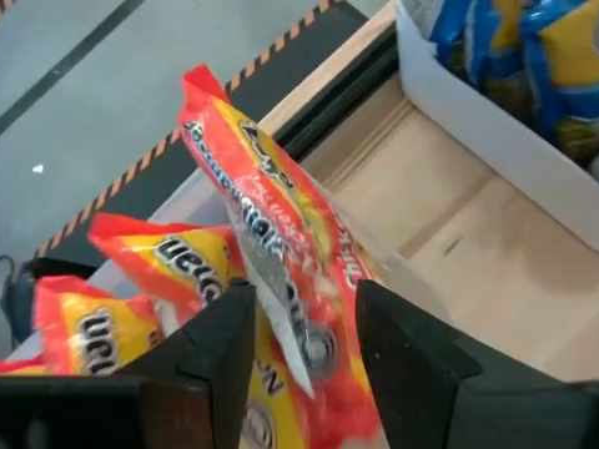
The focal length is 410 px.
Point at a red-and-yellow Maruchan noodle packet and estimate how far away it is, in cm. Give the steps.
Pixel: (99, 329)
Edges: (36, 326), (159, 326)
Size in pixels = 159 - 36 = 123 px
Actual size: about 5.3 cm
Depth = focal length * actual size / size in pixels = 410 * 5.3 / 123 = 17.7 cm
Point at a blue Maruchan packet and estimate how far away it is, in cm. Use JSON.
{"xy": [598, 41], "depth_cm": 15.6}
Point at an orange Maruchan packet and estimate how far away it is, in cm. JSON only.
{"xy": [306, 268], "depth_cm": 14.5}
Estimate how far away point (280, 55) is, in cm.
131.6
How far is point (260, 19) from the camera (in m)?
1.370
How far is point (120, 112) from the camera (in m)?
1.393
